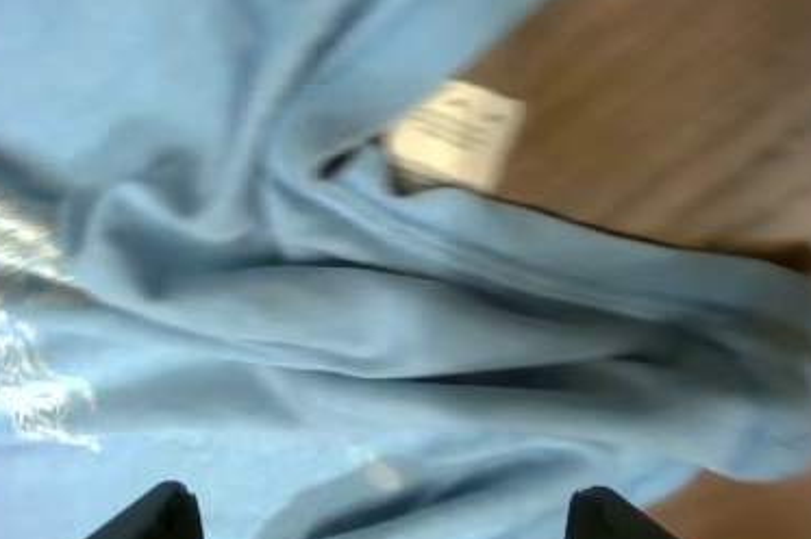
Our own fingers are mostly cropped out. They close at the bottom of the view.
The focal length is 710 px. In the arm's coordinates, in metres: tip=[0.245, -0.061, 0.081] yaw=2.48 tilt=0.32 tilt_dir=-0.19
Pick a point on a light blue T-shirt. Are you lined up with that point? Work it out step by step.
Light blue T-shirt: at (75, 279)
Going straight down, the gripper lands at: (490, 217)
Offset right in the image: about -0.123 m
Offset up in the image: about -0.040 m
Image right, in the arm's axes = (cos(yaw), sin(yaw)) = (cos(2.48), sin(2.48)) = (-0.789, 0.614)
Image up, in the arm's axes = (-sin(yaw), cos(yaw)) = (-0.614, -0.789)
Move = offset right * image right + offset up * image up = -0.123 * (-0.789, 0.614) + (-0.040) * (-0.614, -0.789) = (0.122, -0.044) m
Goal = tip + move = (0.245, -0.061) + (0.122, -0.044) = (0.367, -0.105) m
Distance to move = sqrt(0.122^2 + (-0.044)^2) = 0.130 m
Lined up (within 0.02 m)? 0.130 >= 0.02, so no
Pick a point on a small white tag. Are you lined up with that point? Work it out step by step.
Small white tag: at (453, 138)
Going straight down, the gripper lands at: (490, 217)
Offset right in the image: about -0.010 m
Offset up in the image: about 0.018 m
Image right, in the arm's axes = (cos(yaw), sin(yaw)) = (cos(2.48), sin(2.48)) = (-0.789, 0.614)
Image up, in the arm's axes = (-sin(yaw), cos(yaw)) = (-0.614, -0.789)
Move = offset right * image right + offset up * image up = -0.010 * (-0.789, 0.614) + 0.018 * (-0.614, -0.789) = (-0.003, -0.020) m
Goal = tip + move = (0.245, -0.061) + (-0.003, -0.020) = (0.242, -0.081) m
Distance to move = sqrt((-0.003)^2 + (-0.020)^2) = 0.02022 m
Lined up (within 0.02 m)? 0.02022 >= 0.02, so no
